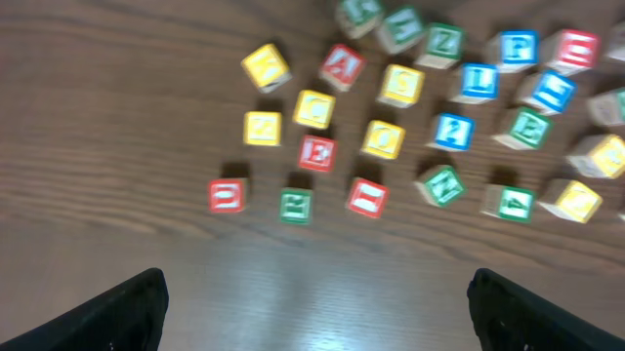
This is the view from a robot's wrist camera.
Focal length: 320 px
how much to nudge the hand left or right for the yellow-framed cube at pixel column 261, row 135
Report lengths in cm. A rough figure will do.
Left: 5cm

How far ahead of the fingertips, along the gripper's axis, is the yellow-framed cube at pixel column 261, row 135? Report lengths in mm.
211mm

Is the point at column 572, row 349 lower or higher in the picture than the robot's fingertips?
Lower

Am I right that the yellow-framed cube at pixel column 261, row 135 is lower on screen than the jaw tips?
No

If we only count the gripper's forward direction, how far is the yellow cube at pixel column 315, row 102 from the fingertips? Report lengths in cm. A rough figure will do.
22cm

